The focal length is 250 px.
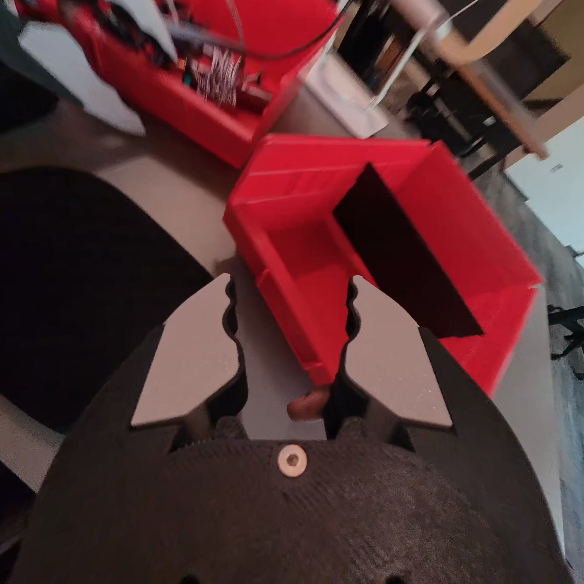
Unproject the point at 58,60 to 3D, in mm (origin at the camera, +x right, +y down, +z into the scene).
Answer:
(-149, -148, 157)

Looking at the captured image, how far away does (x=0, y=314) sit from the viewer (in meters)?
0.13

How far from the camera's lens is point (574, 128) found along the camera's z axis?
297.3 cm

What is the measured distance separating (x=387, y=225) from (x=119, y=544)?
27.4 centimetres

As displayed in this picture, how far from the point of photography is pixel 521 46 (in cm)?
153.6

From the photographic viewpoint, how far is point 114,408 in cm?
6.3

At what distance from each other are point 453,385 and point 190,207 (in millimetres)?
237

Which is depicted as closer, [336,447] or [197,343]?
[336,447]

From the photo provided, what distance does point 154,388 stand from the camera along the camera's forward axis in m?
0.07

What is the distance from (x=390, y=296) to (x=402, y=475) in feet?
0.84

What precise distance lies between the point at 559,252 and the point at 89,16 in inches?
197.70

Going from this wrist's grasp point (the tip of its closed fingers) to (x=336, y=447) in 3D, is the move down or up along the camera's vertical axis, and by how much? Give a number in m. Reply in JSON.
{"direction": "down", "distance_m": 0.041}

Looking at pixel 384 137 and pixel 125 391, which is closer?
pixel 125 391

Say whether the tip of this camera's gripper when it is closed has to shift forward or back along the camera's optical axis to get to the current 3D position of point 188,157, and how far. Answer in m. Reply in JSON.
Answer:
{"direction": "forward", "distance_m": 0.106}

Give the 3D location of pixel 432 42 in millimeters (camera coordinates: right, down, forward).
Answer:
(201, -357, 350)

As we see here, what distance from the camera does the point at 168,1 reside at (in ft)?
0.85

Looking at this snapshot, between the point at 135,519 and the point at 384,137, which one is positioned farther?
the point at 384,137

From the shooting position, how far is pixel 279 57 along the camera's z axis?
0.34 m

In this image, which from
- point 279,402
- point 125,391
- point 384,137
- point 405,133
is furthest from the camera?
point 405,133

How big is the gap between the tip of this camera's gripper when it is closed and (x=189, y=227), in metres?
0.13

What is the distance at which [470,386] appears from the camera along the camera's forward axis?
0.07 meters

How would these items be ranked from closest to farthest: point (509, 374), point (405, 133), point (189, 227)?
point (189, 227), point (509, 374), point (405, 133)

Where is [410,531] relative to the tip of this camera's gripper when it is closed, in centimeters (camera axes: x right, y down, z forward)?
(2.0, 4.9, -10.3)

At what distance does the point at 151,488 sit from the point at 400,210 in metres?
0.26

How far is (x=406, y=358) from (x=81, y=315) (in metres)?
0.17

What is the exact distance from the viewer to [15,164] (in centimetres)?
17.6

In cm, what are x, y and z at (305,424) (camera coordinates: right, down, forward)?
(1.1, 10.8, 19.9)
